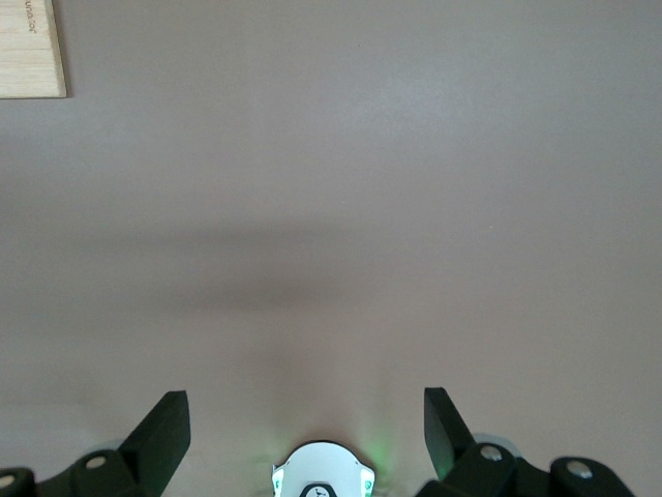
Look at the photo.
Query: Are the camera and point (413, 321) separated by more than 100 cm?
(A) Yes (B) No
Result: B
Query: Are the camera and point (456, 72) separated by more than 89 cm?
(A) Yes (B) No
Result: B
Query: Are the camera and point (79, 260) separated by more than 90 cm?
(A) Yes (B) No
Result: B
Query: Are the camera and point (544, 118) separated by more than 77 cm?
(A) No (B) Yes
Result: A
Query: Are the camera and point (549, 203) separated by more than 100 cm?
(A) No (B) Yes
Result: A
